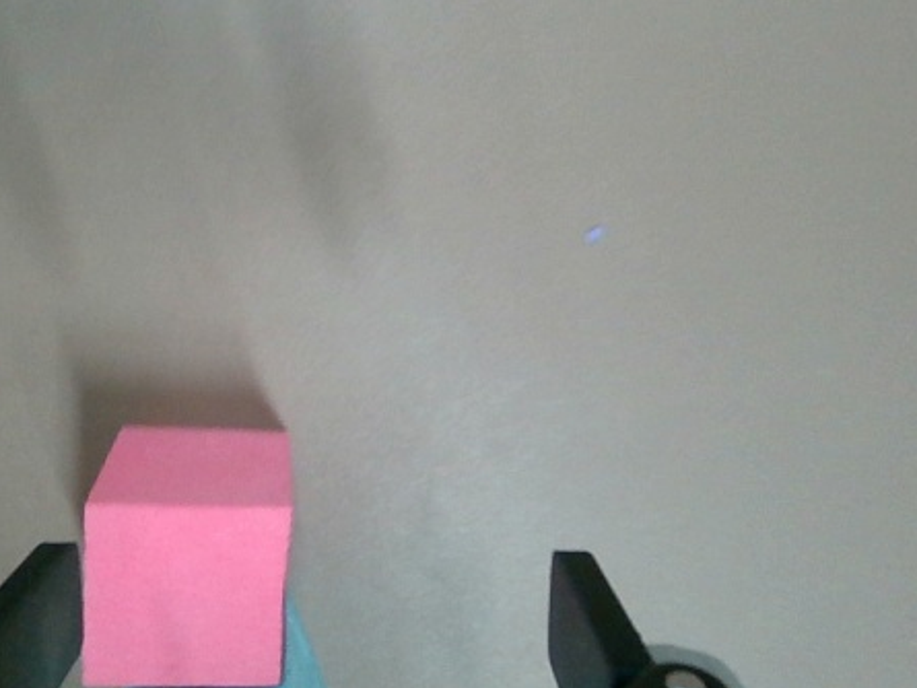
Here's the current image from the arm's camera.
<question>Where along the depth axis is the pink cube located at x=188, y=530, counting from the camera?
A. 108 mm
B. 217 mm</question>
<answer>B</answer>
